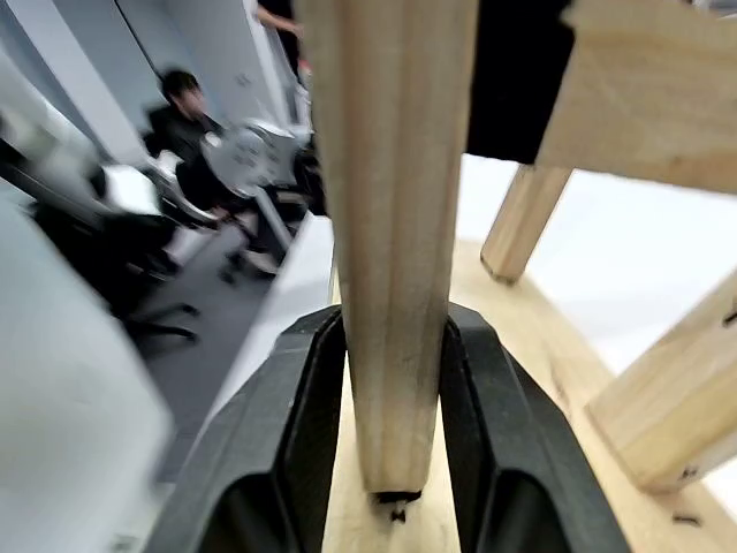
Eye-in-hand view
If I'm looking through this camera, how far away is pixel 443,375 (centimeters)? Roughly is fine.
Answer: roughly 8 centimeters
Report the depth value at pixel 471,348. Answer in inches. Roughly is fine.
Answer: roughly 3 inches
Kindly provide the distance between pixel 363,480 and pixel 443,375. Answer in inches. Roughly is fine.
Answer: roughly 2 inches
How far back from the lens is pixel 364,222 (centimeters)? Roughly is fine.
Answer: roughly 6 centimeters
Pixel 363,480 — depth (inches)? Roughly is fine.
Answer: roughly 4 inches
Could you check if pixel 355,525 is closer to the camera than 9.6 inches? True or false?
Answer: true
